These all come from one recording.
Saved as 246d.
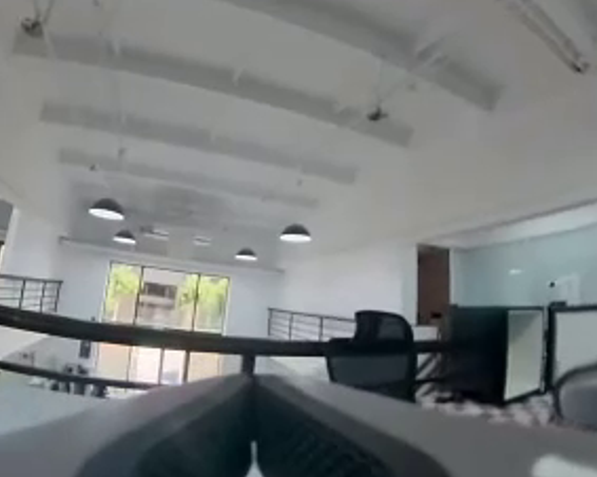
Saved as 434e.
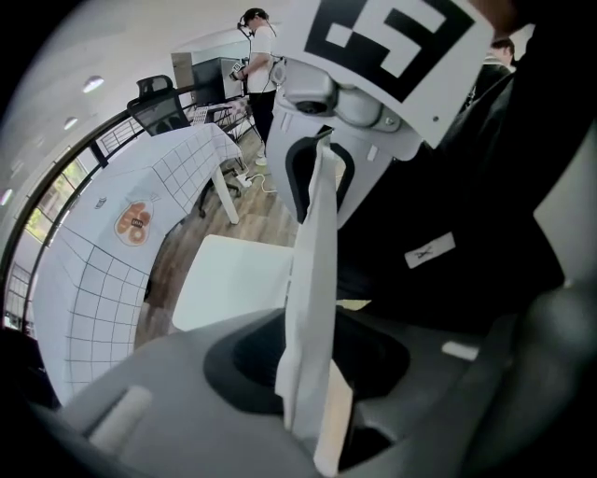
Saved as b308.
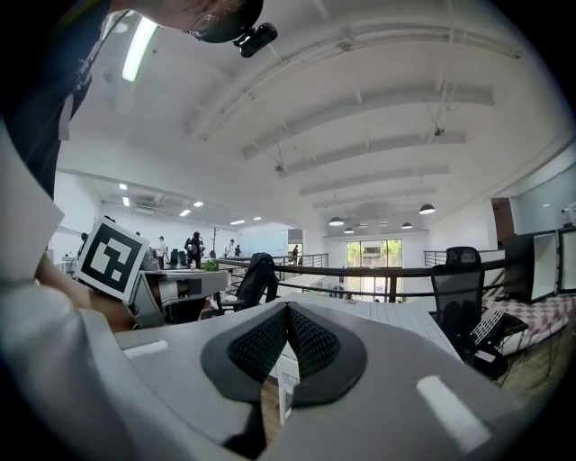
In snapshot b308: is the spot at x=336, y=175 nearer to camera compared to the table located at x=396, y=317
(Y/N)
N

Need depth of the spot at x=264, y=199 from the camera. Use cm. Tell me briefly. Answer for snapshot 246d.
Roughly 580 centimeters.

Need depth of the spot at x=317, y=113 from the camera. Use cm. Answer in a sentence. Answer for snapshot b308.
That's 199 centimeters.

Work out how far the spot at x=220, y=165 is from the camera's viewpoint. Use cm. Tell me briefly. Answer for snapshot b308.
Roughly 268 centimeters.

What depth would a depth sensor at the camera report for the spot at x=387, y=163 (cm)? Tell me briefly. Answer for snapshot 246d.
492 centimeters from the camera.

